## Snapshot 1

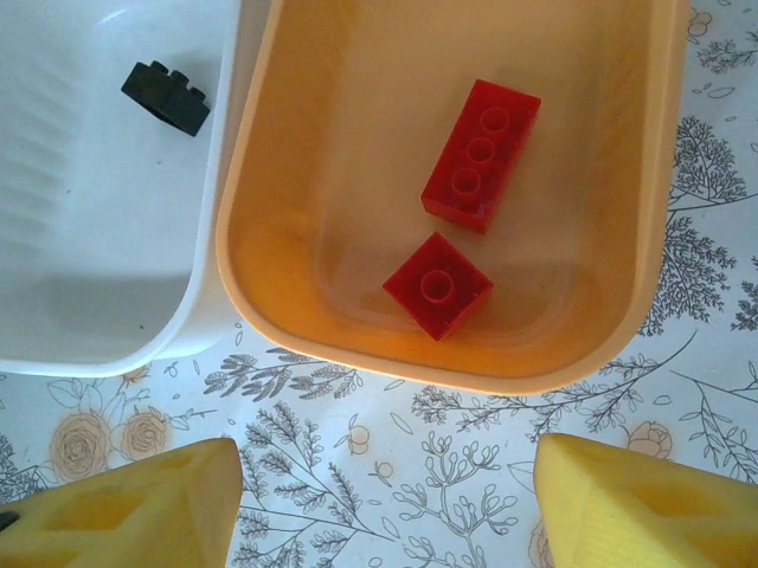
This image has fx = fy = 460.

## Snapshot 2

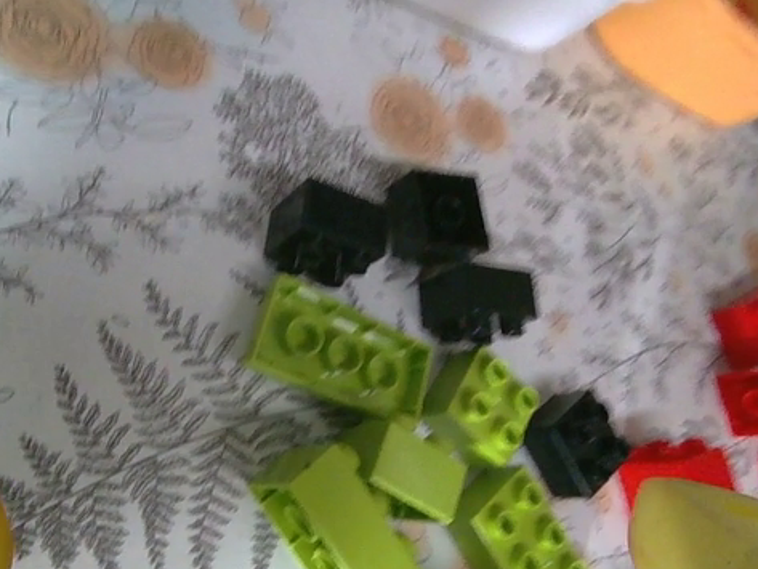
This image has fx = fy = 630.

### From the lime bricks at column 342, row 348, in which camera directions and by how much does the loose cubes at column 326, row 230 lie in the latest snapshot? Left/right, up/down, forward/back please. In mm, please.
6 mm left; 39 mm up; 17 mm back

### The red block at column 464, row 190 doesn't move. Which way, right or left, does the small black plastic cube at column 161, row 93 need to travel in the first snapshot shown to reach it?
right

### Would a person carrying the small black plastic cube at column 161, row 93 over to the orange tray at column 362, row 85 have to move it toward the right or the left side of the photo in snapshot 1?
right

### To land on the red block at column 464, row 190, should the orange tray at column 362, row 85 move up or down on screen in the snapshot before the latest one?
down

